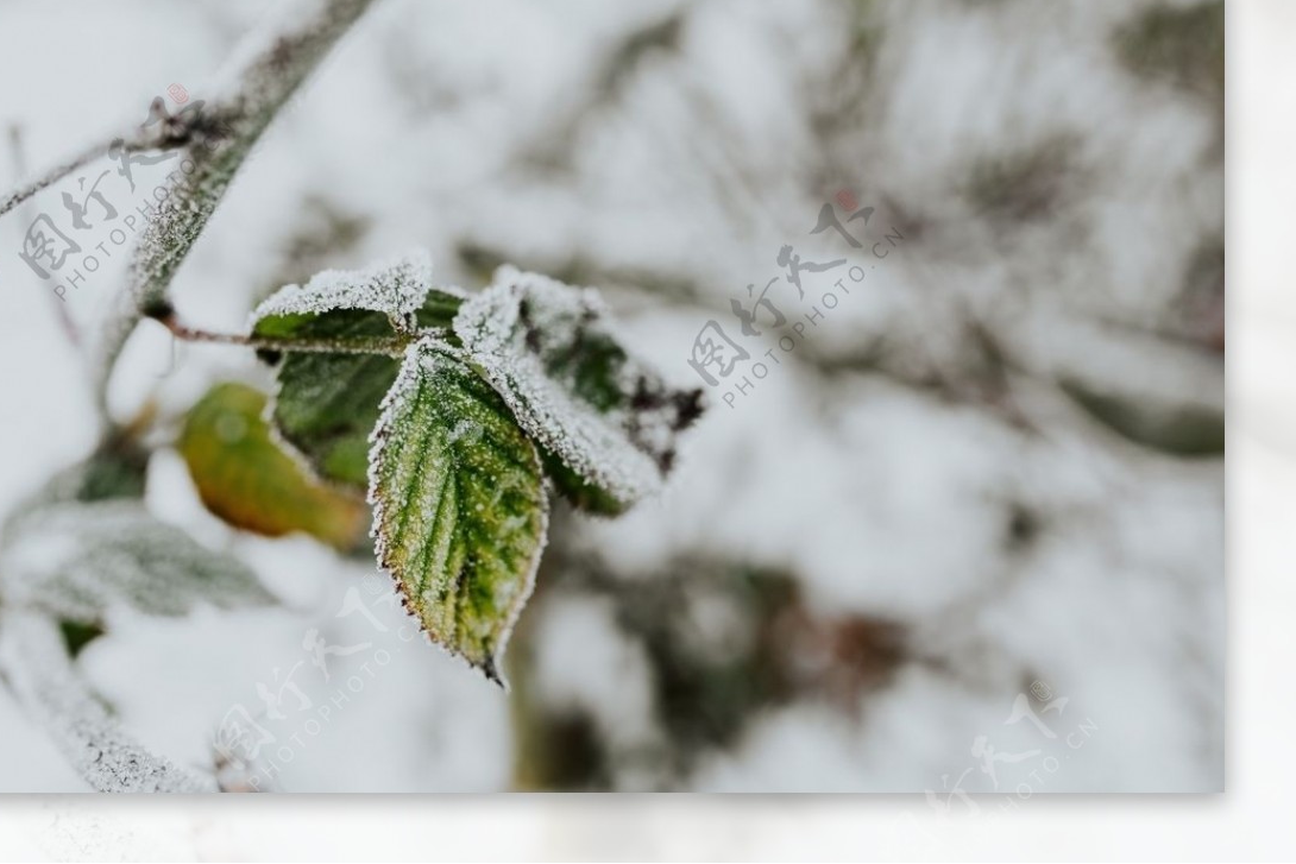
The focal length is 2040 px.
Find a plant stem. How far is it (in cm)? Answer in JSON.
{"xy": [289, 344], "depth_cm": 28.5}
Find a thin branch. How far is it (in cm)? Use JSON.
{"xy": [224, 156], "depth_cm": 30.1}
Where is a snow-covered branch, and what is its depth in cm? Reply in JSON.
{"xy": [81, 711], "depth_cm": 31.1}
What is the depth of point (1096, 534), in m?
0.314
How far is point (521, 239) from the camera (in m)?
0.311
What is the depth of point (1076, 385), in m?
0.313
